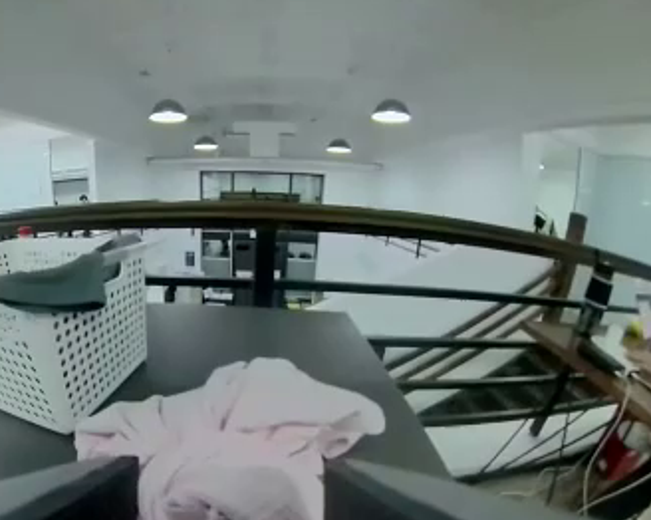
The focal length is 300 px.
Camera-to-spot at column 316, row 52 range? 400 centimeters
Which is nearest the camera out of the spot at column 493, row 417 and the spot at column 485, row 308? the spot at column 493, row 417
Between the spot at column 58, row 310 and the spot at column 505, row 268, which is at greater depth? the spot at column 505, row 268
If you measured straight from the spot at column 181, row 82 to the spot at column 505, row 268 with a ruler, what would you get? 504 centimeters
What's the as-the-crow-flies distance from the spot at column 493, row 417 to the spot at column 485, row 308? 170 centimeters
How far apart are the spot at column 32, row 157 and the spot at column 316, row 52 in real space, point to point? 497 centimeters
Estimate depth: the spot at column 181, row 82. 427 centimeters
